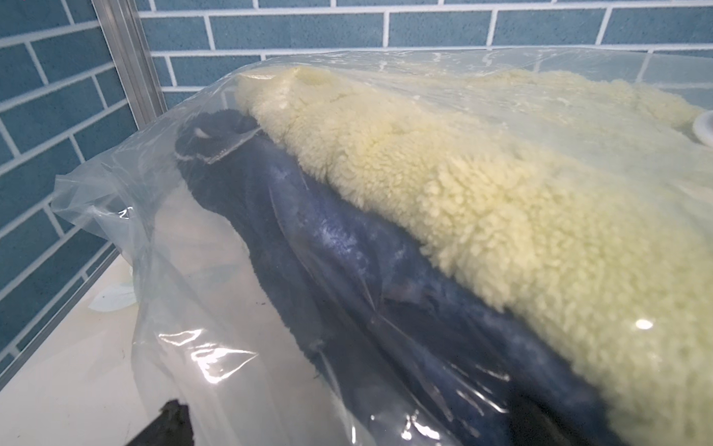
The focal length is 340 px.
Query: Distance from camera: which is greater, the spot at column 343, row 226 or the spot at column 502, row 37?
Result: the spot at column 502, row 37
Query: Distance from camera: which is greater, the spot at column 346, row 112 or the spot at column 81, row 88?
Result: the spot at column 81, row 88
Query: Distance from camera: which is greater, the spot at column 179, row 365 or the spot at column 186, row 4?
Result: the spot at column 186, row 4
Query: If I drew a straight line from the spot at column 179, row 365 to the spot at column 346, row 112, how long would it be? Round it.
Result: roughly 0.21 m
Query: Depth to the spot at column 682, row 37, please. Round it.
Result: roughly 0.38 m
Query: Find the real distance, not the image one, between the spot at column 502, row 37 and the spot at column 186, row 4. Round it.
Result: roughly 0.36 m
